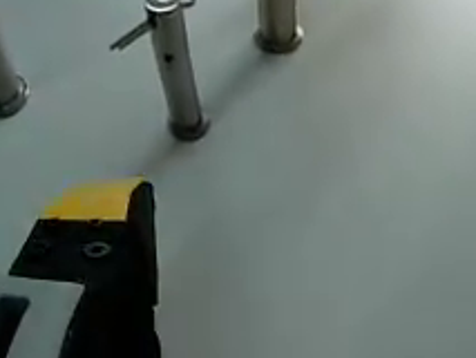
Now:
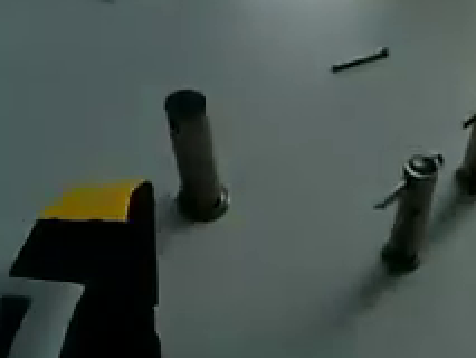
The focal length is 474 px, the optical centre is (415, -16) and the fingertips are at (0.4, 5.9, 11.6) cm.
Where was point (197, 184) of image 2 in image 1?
out of view
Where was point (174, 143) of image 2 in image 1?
out of view
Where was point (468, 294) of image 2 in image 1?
[258, 157]
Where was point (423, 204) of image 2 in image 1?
[175, 47]
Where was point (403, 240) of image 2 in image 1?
[176, 99]
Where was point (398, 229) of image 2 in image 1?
[167, 86]
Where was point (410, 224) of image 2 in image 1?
[170, 75]
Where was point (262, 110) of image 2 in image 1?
[72, 4]
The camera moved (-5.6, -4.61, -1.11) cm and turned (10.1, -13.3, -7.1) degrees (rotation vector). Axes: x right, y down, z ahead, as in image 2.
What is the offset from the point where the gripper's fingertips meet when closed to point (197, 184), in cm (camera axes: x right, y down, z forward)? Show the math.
Match in image 1: out of view, so can't triangulate
Estimated depth ≈ 18.7 cm
Right of the camera ≈ -10.0 cm
Down from the camera ≈ 9.2 cm
From the fingertips = (right, down, depth) - fingertips = (-10.0, 9.2, 18.7) - (0.4, 5.9, 11.6) = (-10.4, 3.3, 7.1) cm
Would closing now pinch that exact spot? no
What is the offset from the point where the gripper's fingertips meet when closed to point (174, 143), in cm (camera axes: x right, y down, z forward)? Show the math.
Match in image 1: out of view, so can't triangulate
Estimated depth ≈ 17.8 cm
Right of the camera ≈ -10.4 cm
Down from the camera ≈ 6.9 cm
From the fingertips = (right, down, depth) - fingertips = (-10.4, 6.9, 17.8) - (0.4, 5.9, 11.6) = (-10.8, 1.0, 6.2) cm
Would closing now pinch that exact spot? no
